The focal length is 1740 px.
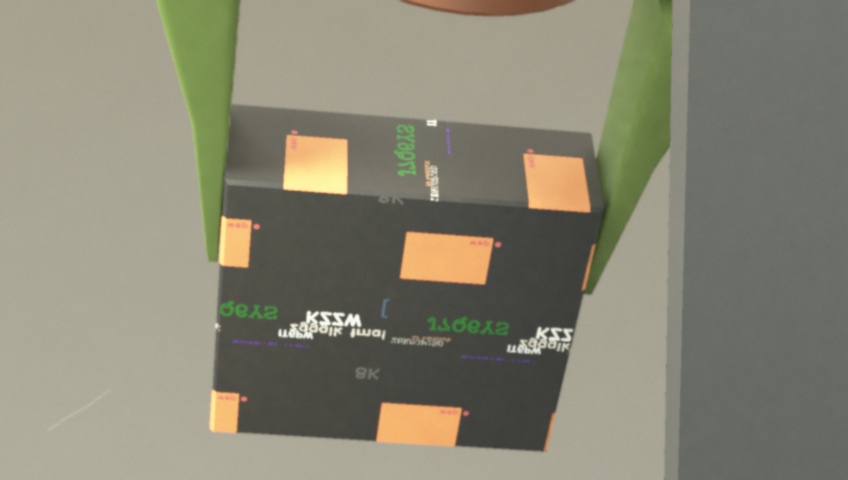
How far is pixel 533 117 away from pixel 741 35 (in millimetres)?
601

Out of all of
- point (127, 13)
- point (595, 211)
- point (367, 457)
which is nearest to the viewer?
point (595, 211)

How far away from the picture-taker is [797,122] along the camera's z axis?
212 mm

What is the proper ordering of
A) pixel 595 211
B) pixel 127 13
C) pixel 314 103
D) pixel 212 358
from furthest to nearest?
pixel 127 13 > pixel 314 103 > pixel 212 358 > pixel 595 211

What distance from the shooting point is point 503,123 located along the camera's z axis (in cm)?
80.1

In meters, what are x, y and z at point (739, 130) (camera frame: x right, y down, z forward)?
(0.038, -0.013, 0.211)

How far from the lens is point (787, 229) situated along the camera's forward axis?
22.3cm

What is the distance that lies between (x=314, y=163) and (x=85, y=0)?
577mm

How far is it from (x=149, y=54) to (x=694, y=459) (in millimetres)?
654

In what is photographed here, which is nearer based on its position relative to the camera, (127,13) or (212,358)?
(212,358)

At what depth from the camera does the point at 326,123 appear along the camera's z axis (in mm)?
377

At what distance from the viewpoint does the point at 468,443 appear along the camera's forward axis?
16.09 inches

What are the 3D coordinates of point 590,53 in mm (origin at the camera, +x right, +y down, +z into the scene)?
(80, -90, 838)

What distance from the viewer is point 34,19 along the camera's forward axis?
90.0 cm

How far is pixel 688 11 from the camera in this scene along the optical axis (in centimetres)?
20.0

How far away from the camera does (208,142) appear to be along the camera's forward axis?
1.160ft

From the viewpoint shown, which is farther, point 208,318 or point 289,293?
point 208,318

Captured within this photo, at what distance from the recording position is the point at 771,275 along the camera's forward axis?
0.23 meters

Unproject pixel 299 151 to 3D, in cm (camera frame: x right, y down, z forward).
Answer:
(-2.6, -1.9, 36.8)

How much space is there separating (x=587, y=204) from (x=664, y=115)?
0.089ft

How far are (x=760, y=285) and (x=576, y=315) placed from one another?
156 millimetres

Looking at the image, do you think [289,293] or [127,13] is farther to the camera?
[127,13]

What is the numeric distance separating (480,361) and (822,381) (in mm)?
156
